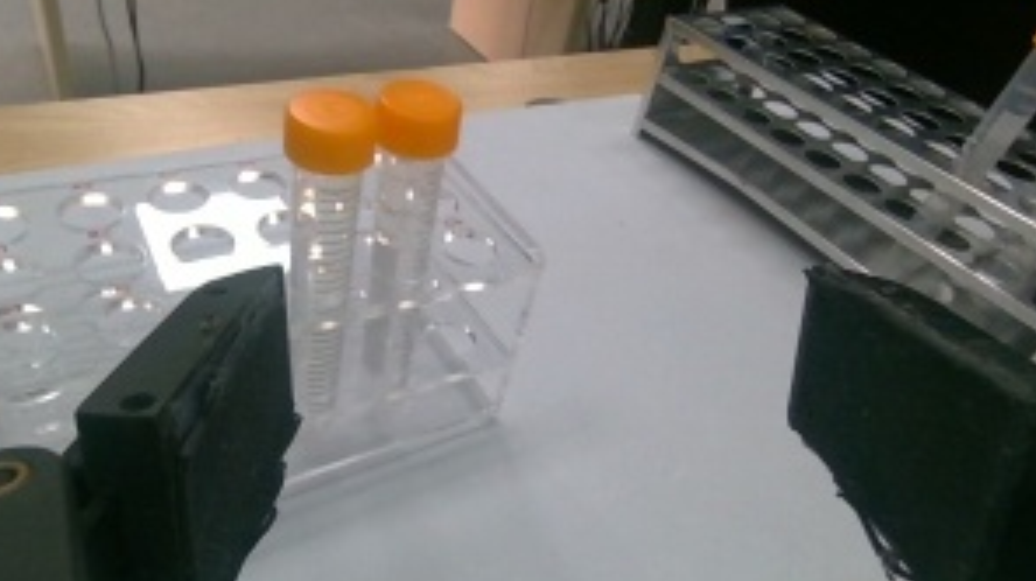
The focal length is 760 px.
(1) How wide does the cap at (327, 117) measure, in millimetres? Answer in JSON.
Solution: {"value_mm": 19}
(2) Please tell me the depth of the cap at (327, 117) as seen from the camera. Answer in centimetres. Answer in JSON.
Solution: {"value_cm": 16.8}
